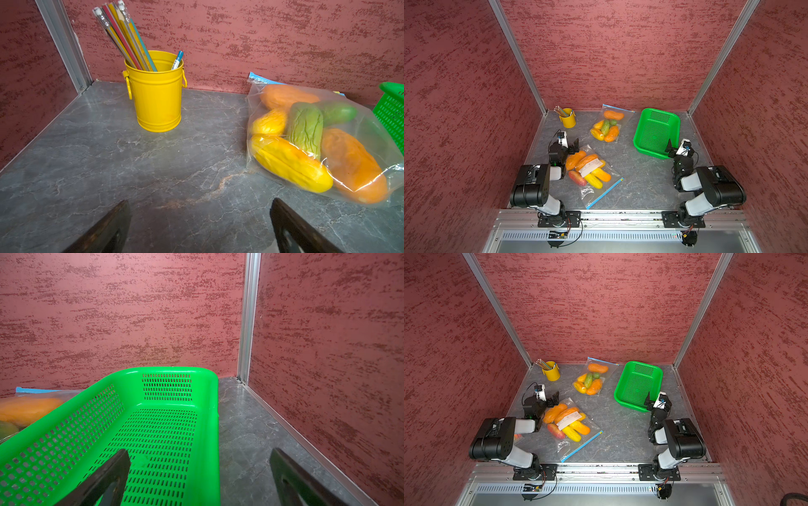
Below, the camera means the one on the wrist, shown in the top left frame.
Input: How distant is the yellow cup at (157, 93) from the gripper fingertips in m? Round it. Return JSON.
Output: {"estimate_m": 0.18}
